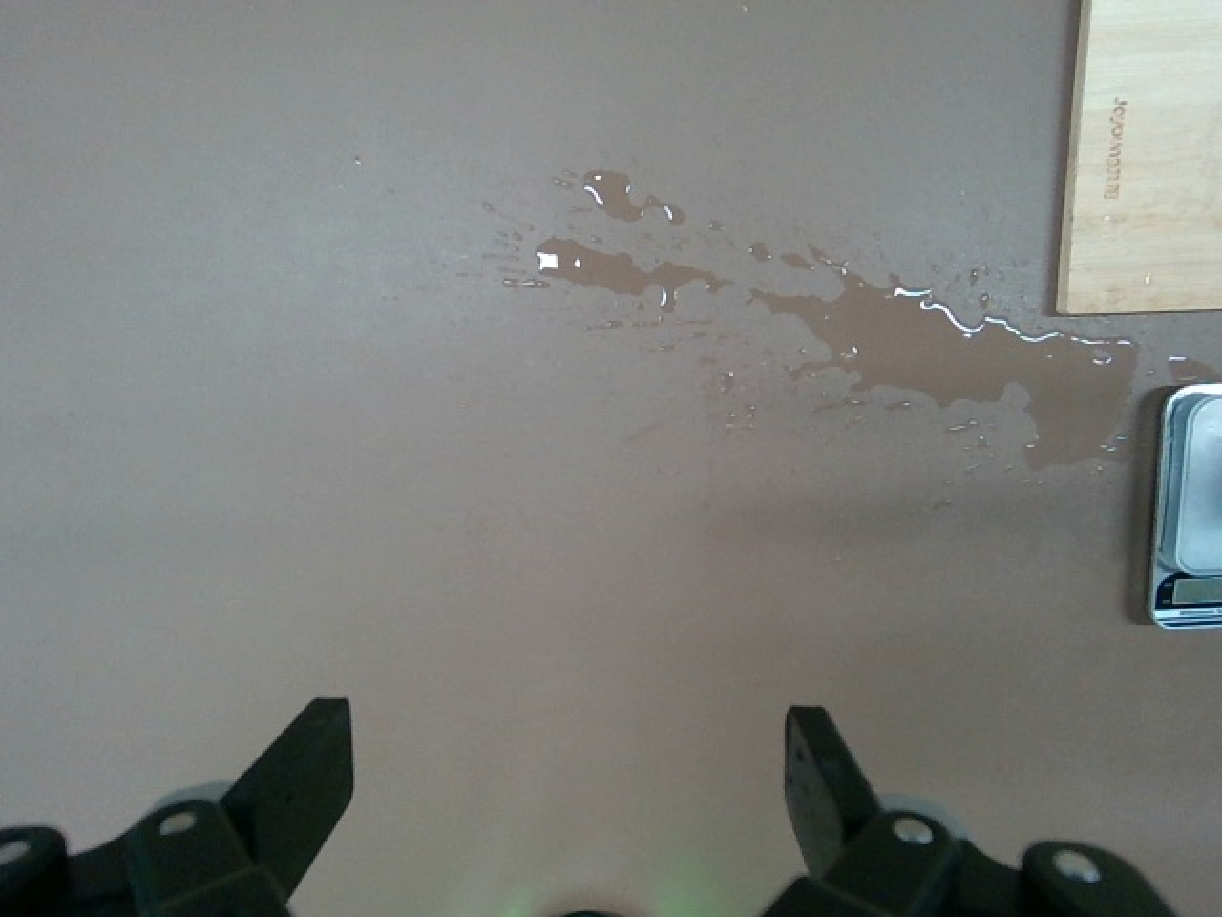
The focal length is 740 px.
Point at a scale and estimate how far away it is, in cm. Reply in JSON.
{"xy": [1186, 568], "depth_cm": 58.5}
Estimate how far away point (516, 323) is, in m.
0.594
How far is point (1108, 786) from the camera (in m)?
0.663
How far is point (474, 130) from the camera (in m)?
0.566
